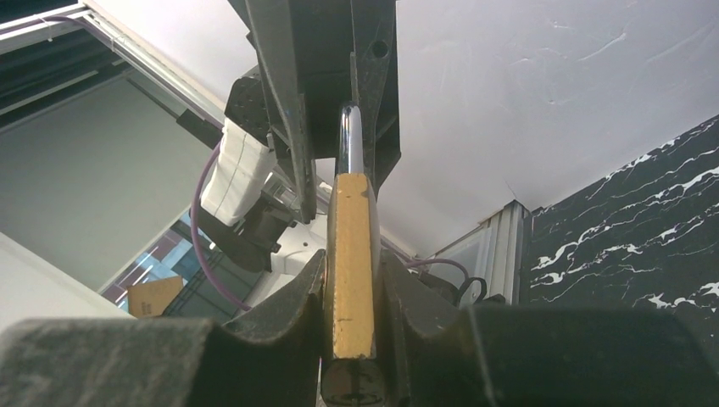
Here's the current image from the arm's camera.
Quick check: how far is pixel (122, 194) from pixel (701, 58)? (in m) about 2.898 m
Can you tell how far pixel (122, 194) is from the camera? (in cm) about 249.7 cm
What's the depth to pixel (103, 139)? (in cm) about 261.7 cm
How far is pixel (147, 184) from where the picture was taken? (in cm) about 261.0 cm
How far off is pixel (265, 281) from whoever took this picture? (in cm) about 244.5 cm
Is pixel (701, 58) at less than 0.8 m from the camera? yes
